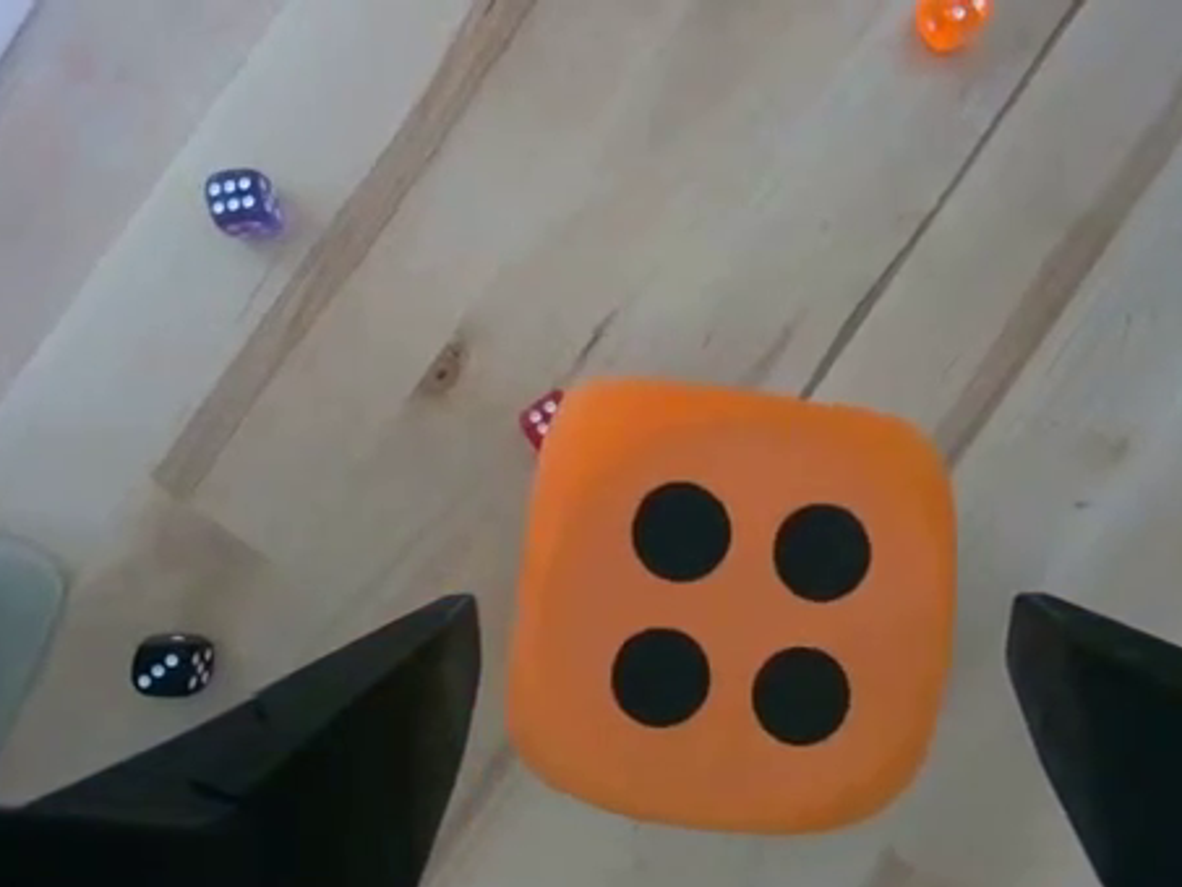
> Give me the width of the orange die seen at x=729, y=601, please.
Around 7.6 centimeters
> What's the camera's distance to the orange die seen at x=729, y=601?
Around 14.7 centimeters
